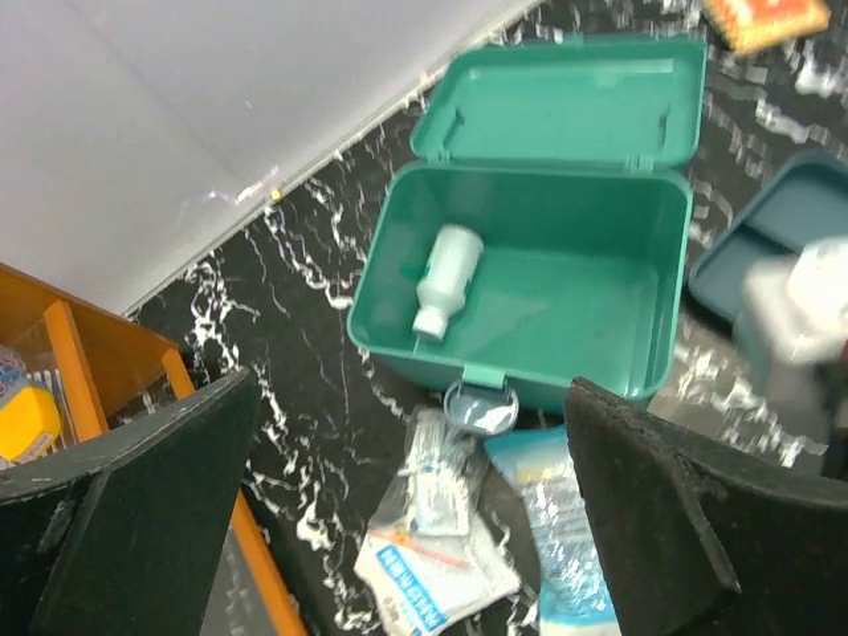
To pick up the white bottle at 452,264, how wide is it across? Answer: 1.5 inches
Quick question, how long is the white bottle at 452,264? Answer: 4.0 inches
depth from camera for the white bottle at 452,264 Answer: 18.1 inches
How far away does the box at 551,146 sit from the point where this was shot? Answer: 16.7 inches
